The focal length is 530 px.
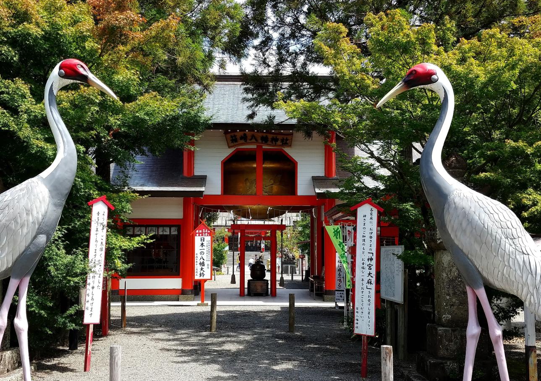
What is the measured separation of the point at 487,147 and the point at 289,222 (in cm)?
4459

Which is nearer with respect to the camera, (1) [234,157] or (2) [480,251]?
(2) [480,251]

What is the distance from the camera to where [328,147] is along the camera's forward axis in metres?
19.6

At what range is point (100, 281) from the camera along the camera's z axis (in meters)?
8.29

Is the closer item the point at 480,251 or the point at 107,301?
the point at 480,251

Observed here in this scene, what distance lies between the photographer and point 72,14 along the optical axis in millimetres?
8572

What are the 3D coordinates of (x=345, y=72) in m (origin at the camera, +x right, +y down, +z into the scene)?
(1.34, -2.12, 9.60)

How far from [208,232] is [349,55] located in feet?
26.0

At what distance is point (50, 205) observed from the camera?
608 centimetres

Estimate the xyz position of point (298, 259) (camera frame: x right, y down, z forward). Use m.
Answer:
(2.53, 6.34, 49.05)

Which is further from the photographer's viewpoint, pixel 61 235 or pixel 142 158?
pixel 142 158

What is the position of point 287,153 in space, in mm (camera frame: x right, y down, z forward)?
(637, -1370, 19835)

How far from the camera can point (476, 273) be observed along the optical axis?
5980mm

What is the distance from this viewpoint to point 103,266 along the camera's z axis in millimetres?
8835

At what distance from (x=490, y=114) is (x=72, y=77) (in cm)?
629

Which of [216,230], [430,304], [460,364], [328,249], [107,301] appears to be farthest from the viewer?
[216,230]

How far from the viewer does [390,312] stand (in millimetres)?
9486

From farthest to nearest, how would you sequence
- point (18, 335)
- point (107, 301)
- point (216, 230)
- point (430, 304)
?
point (216, 230) > point (107, 301) > point (430, 304) > point (18, 335)

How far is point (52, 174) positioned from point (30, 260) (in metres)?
1.01

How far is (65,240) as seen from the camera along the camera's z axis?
9250 millimetres

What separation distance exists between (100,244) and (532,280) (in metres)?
6.06

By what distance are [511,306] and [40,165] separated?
798 cm

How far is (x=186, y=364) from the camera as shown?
9224mm
